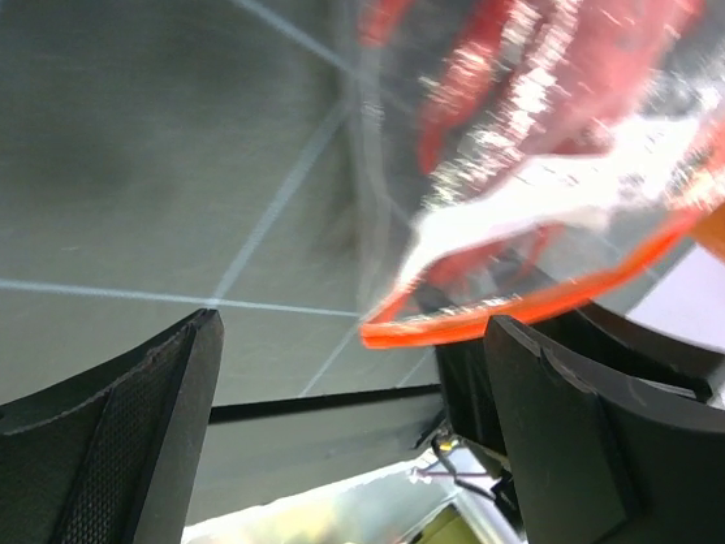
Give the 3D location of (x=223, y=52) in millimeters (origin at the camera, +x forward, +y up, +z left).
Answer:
(144, 63, 40)

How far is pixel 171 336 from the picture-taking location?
11.5 cm

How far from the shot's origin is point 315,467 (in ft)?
1.35

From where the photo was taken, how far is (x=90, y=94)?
0.13m

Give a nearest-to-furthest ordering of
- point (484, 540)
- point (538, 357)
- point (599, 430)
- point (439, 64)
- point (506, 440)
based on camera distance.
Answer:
point (599, 430), point (538, 357), point (506, 440), point (439, 64), point (484, 540)

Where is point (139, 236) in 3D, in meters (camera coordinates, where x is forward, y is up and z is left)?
(0.170, 0.012, 0.074)

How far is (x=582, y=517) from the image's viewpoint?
8.7 cm

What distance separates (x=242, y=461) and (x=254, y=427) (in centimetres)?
3.5

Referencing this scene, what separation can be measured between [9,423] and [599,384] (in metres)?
0.09

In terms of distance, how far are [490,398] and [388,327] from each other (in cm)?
6.9

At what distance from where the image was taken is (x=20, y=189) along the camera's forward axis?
0.14 meters

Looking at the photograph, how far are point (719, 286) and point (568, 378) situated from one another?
2.466 feet

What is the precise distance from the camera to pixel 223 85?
0.494 feet

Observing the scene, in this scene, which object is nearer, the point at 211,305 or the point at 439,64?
the point at 439,64

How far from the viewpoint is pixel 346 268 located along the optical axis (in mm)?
253

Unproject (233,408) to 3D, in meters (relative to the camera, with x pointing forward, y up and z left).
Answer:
(0.284, -0.075, 0.071)

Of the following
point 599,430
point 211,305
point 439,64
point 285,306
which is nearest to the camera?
point 599,430

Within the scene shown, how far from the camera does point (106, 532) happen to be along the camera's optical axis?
3.27 inches

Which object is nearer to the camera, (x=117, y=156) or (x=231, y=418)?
(x=117, y=156)

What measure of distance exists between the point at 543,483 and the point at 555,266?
141 mm

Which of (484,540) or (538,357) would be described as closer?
(538,357)

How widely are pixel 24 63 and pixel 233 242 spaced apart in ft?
0.30

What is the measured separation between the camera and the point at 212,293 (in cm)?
21.0
